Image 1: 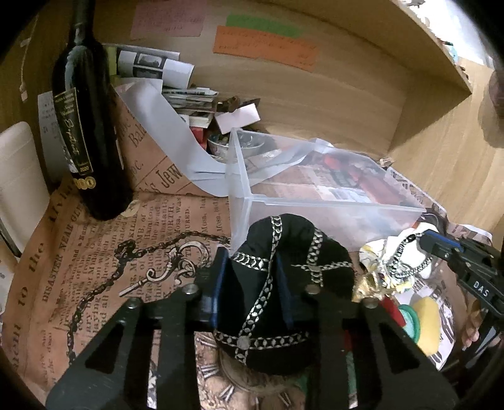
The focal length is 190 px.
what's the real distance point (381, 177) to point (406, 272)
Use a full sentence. Measured in 3D, the distance from point (381, 177) to point (406, 272) is 175 mm.
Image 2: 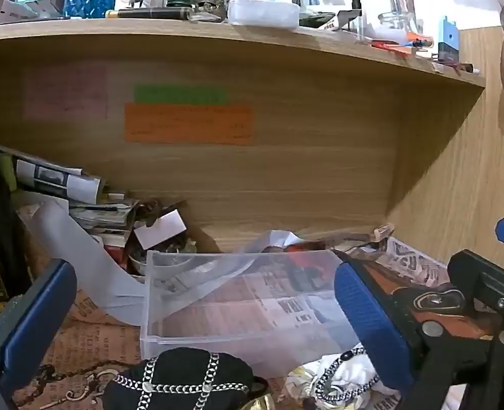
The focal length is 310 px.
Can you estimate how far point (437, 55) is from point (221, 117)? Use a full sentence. The real-world distance between point (221, 117) and point (437, 55) is approximately 379 mm.
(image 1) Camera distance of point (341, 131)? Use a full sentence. The estimated depth of point (341, 131) from the camera is 426 mm.
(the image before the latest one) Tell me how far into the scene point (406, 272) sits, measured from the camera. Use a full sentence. The estimated depth of point (406, 272) from the camera is 157 mm.
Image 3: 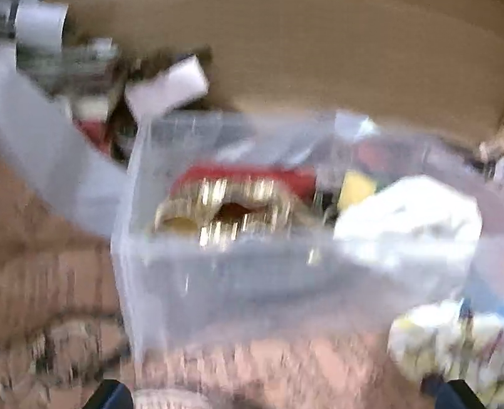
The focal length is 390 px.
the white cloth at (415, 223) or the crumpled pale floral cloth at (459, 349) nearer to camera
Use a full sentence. When the white cloth at (415, 223) and the crumpled pale floral cloth at (459, 349) are compared by distance to the camera, the closer is the crumpled pale floral cloth.
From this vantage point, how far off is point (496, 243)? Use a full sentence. From where the picture was taken, point (496, 243) is about 187 mm away.
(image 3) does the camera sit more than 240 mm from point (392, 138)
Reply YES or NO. YES.
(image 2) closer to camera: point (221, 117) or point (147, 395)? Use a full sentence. Between point (221, 117) and point (147, 395), the one closer to the camera is point (147, 395).
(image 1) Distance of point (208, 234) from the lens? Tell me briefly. The z-distance from the camera to point (208, 234) is 200 mm.
